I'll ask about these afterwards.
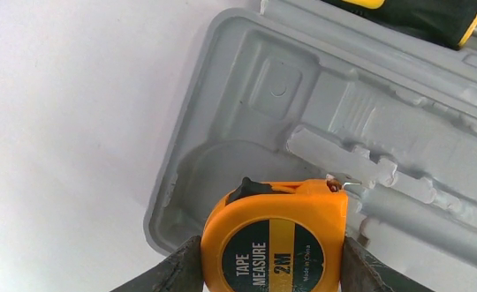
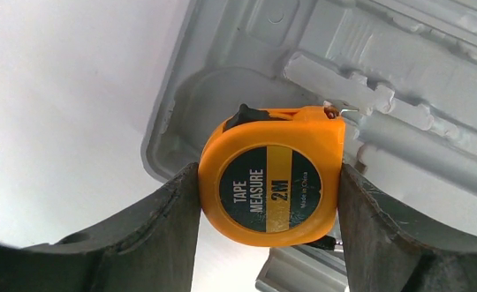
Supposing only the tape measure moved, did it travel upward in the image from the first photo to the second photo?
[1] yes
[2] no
[1]
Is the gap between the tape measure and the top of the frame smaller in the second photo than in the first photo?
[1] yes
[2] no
[1]
